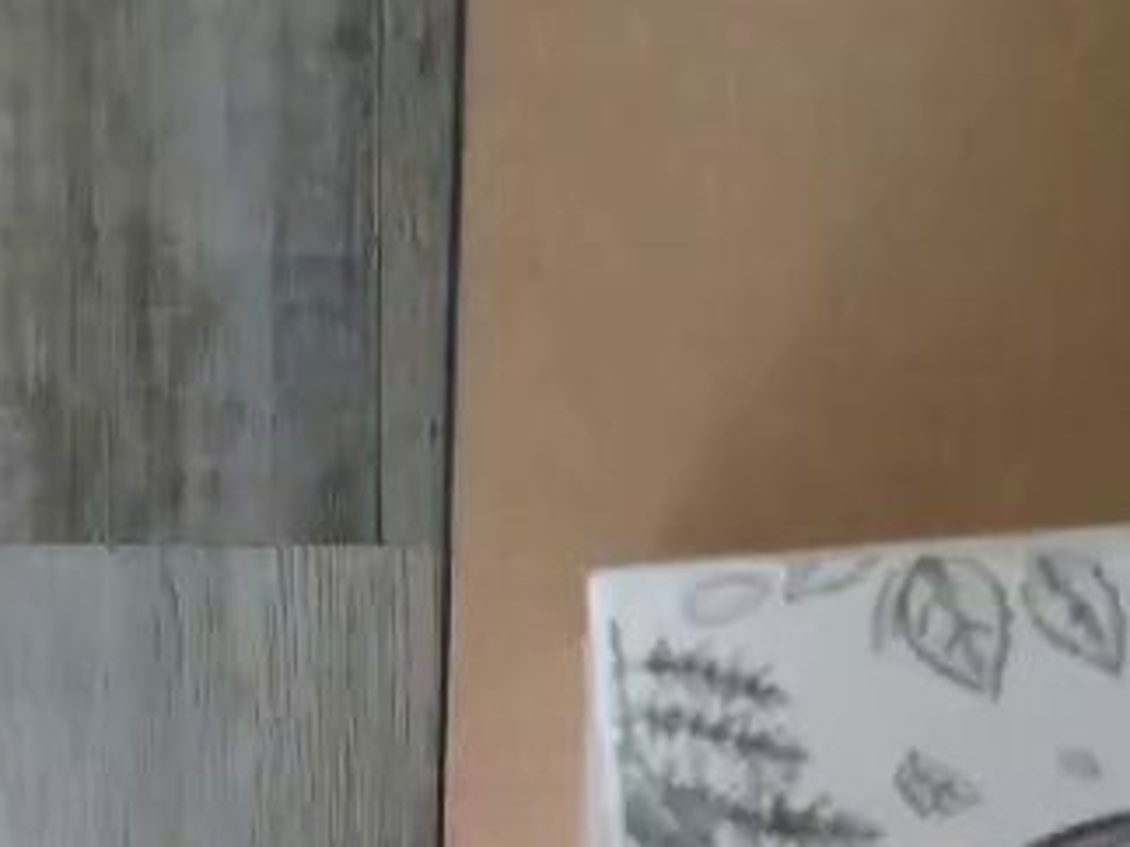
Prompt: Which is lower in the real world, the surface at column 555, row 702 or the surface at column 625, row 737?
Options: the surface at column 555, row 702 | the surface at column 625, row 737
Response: the surface at column 555, row 702

